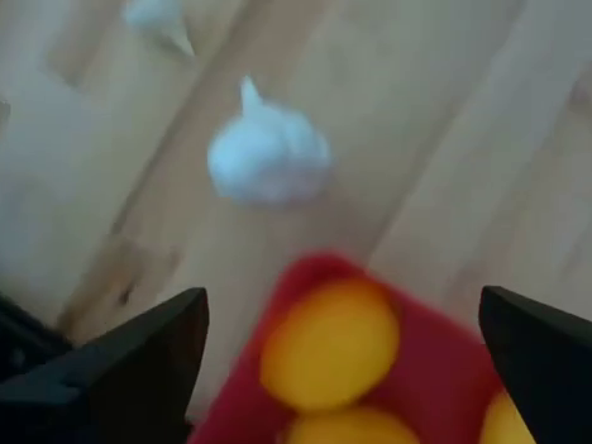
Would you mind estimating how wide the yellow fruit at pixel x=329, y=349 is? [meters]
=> Somewhere near 0.071 meters.
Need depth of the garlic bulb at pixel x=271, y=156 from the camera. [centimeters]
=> Roughly 18.6 centimeters from the viewpoint.
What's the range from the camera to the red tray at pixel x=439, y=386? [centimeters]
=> Maybe 23.1 centimeters.
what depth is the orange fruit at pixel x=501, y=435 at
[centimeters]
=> I'd estimate 19.9 centimeters.
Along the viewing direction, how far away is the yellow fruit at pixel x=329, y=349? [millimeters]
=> It's roughly 184 millimeters from the lens.
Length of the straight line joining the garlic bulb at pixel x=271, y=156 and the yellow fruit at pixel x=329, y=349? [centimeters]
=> I'd say 9.1 centimeters.
